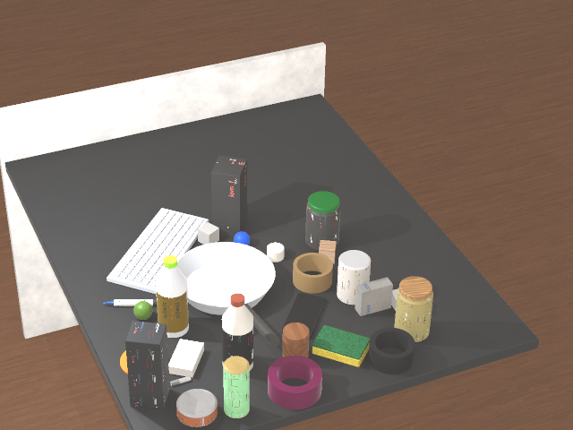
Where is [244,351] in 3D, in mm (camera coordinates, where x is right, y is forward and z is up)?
(-89, 2766, -292)

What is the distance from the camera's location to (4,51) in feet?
17.002

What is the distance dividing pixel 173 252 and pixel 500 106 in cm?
215.3

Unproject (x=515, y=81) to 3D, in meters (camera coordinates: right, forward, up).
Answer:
(0.894, 5.056, 0.519)

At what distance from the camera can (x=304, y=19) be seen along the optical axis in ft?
17.866

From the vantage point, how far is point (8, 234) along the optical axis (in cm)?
421.4

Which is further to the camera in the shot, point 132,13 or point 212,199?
point 132,13

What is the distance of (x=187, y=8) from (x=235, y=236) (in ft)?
8.393

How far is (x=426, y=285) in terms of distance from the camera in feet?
9.327

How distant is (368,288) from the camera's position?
2.932 meters

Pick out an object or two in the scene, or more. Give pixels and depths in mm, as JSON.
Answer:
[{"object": "jar", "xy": [322, 219], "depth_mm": 3092}, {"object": "can", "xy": [352, 274], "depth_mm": 2936}]

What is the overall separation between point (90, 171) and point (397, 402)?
1066mm

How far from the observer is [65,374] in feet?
12.101

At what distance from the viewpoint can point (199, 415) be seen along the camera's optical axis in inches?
104.43

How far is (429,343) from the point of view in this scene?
289.2 centimetres

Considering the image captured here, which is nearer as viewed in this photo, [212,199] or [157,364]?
[157,364]

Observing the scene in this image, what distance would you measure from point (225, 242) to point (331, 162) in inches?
19.53
